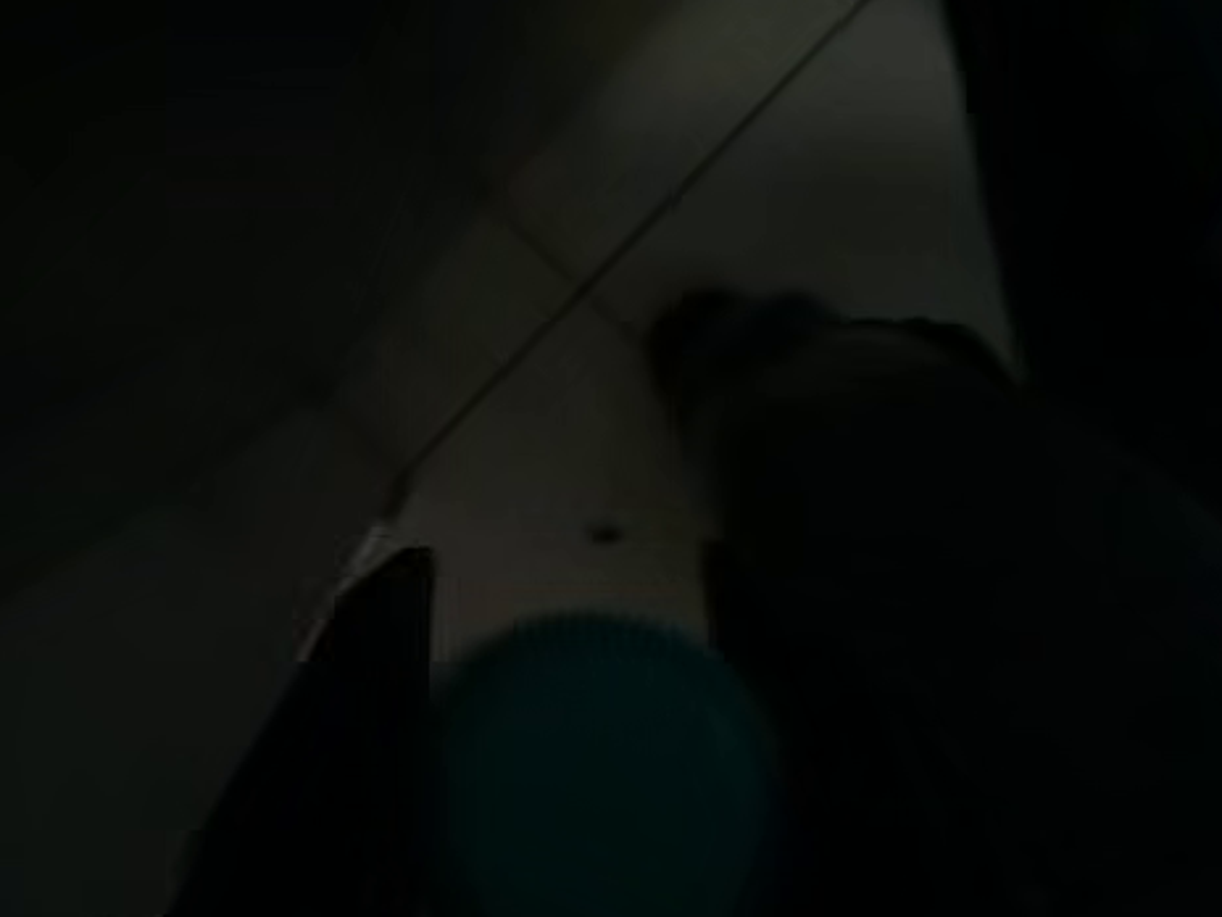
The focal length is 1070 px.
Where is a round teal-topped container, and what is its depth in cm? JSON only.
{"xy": [599, 820], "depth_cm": 7.4}
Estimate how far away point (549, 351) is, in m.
0.62
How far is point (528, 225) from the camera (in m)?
0.60
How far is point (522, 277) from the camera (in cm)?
60.9
